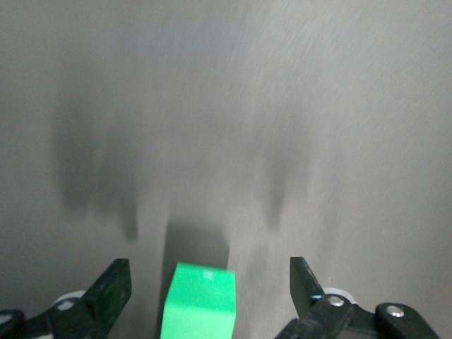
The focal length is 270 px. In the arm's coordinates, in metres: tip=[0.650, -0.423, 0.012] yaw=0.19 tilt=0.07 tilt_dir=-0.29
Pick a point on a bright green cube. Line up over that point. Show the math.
Bright green cube: at (200, 304)
Going straight down, the gripper lands at: (211, 276)
Offset right in the image ≈ -0.006 m
Offset up in the image ≈ -0.004 m
Image right, in the arm's axes = (cos(yaw), sin(yaw)) = (cos(0.19), sin(0.19)) = (0.982, 0.189)
Image up, in the arm's axes = (-sin(yaw), cos(yaw)) = (-0.189, 0.982)
Move = offset right × image right + offset up × image up = -0.006 × (0.982, 0.189) + (-0.004) × (-0.189, 0.982) = (-0.005, -0.005) m
New position = tip + move = (0.650, -0.423) + (-0.005, -0.005) = (0.645, -0.428) m
Length of the move = √((-0.005)² + (-0.005)²) = 0.007 m
Lined up before moving (within 0.02 m)? 0.007 < 0.02, so yes
